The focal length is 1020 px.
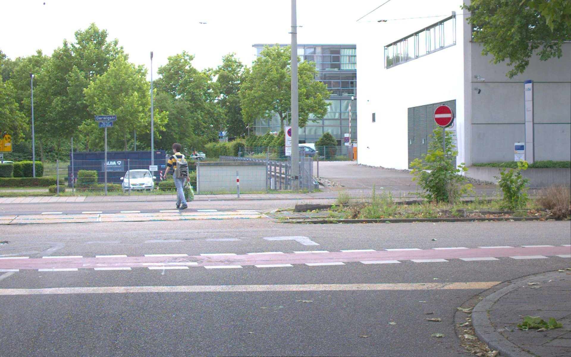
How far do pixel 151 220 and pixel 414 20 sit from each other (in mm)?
35073

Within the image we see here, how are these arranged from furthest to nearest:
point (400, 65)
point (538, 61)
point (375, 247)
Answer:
1. point (400, 65)
2. point (538, 61)
3. point (375, 247)

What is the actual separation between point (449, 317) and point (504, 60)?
123 feet

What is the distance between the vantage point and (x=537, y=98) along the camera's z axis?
39839 mm

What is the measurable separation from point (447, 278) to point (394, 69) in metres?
48.9

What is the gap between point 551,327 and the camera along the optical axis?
858cm

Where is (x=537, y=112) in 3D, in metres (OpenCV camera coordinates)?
(9.90, -2.43, 39.77)

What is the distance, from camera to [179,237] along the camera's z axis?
58.2ft

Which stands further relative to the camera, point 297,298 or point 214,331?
point 297,298

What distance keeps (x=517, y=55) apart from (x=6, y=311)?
31036 millimetres

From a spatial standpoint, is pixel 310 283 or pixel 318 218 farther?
pixel 318 218

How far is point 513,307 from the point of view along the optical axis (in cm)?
1008

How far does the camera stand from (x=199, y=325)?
898 cm

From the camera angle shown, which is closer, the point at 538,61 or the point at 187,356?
the point at 187,356

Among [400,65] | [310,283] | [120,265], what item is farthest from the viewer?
[400,65]

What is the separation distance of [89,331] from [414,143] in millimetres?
48579

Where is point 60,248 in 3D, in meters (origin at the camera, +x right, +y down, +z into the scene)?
(-3.48, 1.14, 15.86)

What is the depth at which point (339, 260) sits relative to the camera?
1421cm

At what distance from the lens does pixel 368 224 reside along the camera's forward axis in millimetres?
21222

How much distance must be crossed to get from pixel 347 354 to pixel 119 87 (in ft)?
227

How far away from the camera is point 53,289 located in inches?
443

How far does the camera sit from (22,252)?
1542 cm

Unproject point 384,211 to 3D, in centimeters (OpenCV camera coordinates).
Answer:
(226, 82, 2273)
